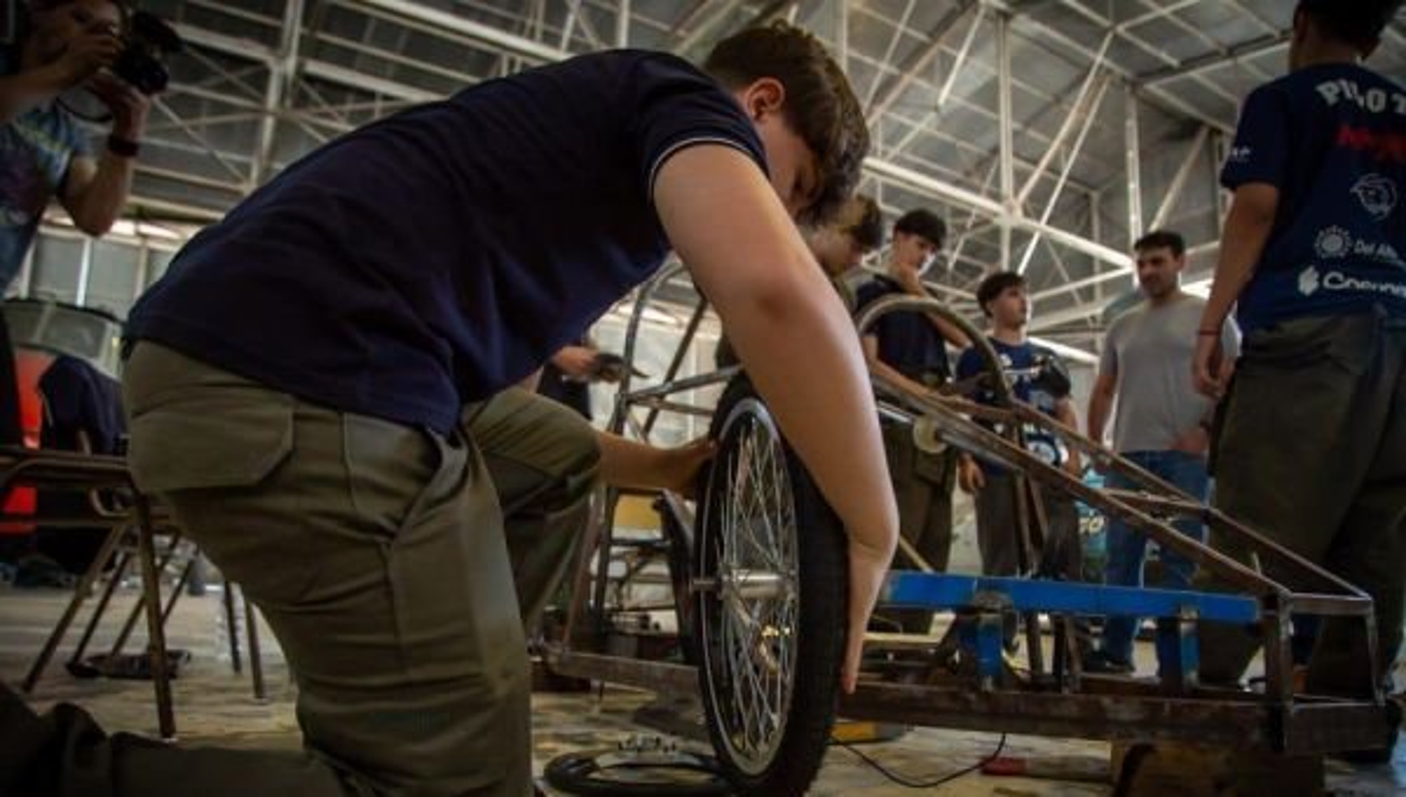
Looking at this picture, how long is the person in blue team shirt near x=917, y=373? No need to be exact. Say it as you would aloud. One hundred sixty centimetres.
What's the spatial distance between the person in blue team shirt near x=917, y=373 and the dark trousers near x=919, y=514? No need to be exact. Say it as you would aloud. Fifty-three centimetres.
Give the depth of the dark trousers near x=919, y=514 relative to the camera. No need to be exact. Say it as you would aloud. Four hundred forty-one centimetres.
